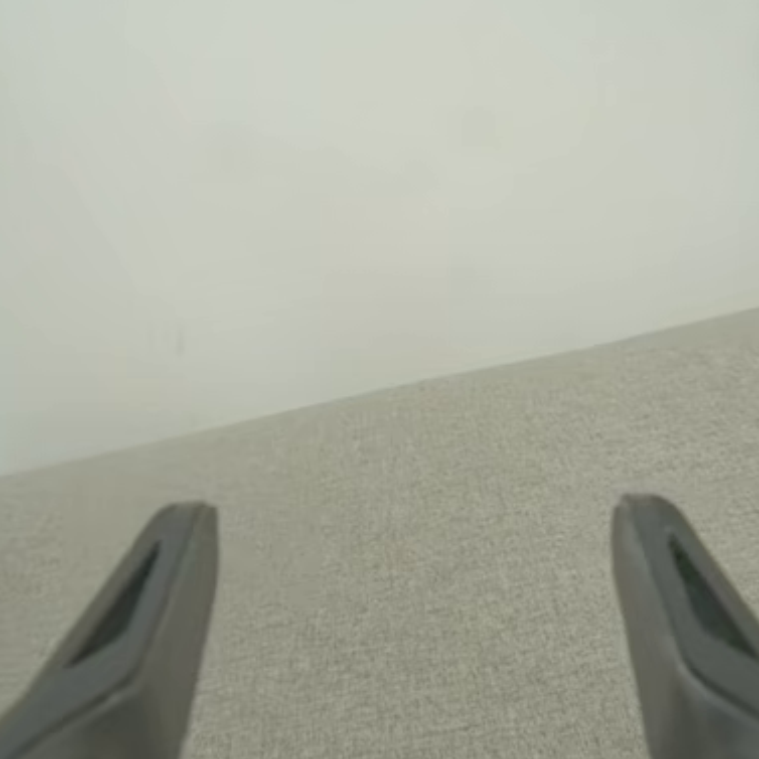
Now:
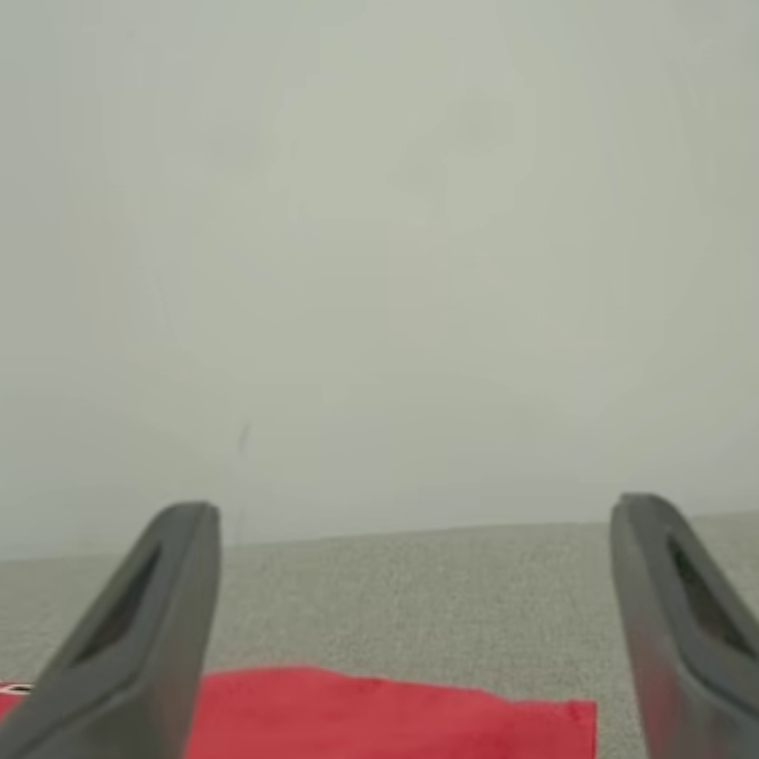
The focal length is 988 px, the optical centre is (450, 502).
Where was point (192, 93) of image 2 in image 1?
out of view
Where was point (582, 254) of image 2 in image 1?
[489, 93]
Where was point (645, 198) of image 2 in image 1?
[544, 25]
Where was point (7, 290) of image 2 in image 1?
out of view
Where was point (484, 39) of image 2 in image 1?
out of view
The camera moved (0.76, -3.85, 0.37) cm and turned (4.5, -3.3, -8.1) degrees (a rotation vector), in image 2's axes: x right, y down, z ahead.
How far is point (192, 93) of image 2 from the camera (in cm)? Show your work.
Match in image 1: out of view, so can't triangulate
Depth ≈ 56.5 cm
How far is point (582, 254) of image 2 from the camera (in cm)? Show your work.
Match in image 1: (489, 93)
Lens distortion: small
With the camera's turn undone = (489, 93) rotated by (-4.5, 3.3, 8.1) degrees = (595, 192)
Shift in y = 192 - 254 = -62 px
Pixels from centre = 192 - 502 = -310 px
Depth = (focal length · move down - pixels from centre · move ahead) / shift = (988 · (-3.85) - (-310) · 0.37) / (-62) = (-3803.8 - (-114.7)) / (-62) = -3689.1 / (-62) = 59.5 cm
